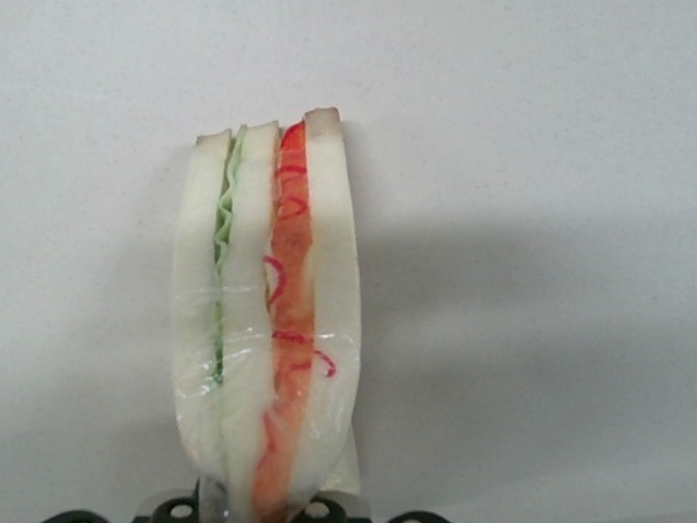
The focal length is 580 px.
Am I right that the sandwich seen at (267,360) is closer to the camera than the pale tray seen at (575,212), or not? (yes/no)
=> Yes
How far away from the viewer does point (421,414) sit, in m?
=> Around 0.223 meters
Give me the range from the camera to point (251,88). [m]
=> Around 0.196 meters
